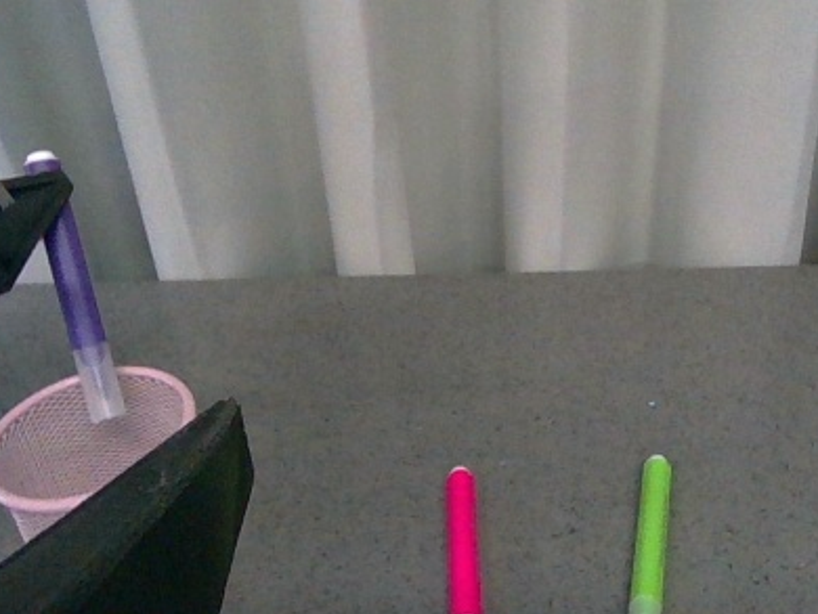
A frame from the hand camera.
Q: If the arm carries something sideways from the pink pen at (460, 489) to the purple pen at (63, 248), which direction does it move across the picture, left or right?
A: left
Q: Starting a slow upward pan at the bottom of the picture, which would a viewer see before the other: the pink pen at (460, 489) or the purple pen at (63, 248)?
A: the pink pen
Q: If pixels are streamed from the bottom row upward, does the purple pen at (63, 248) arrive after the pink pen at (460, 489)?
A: yes
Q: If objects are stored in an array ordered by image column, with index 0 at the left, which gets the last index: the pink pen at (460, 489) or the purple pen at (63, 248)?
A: the pink pen
